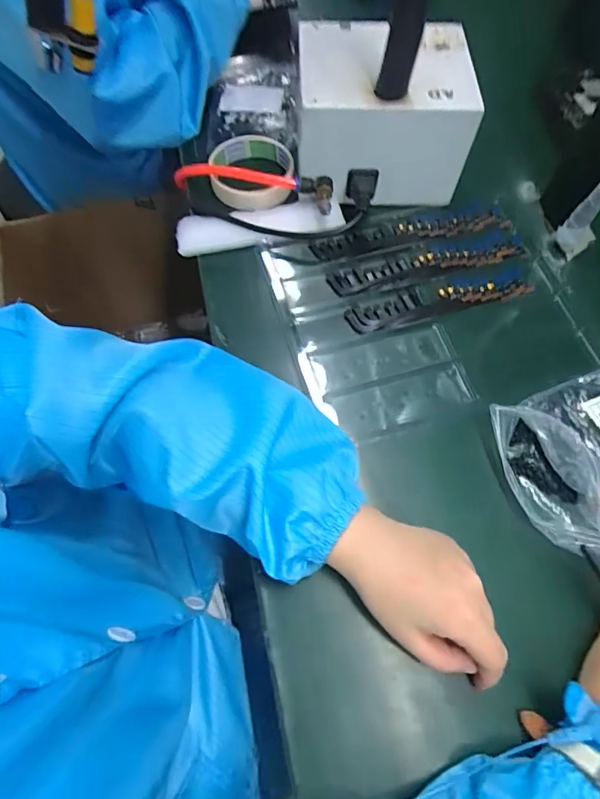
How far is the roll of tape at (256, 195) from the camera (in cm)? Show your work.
Opposite edges: (207, 161), (293, 161)
Actual span ≈ 8.9 cm
Apparent span = 293 - 207 = 86 px
Focal length ≈ 480 px
Distance from the camera = focal length * actual span / apparent span = 480 * 8.9 / 86 = 49.7 cm
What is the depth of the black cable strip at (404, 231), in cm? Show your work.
Opposite edges: (310, 251), (495, 212)
Actual span ≈ 18.8 cm
Apparent span = sqrt((495 - 310)^2 + (251 - 212)^2) = 189 px
Distance from the camera = focal length * actual span / apparent span = 480 * 18.8 / 189 = 47.7 cm
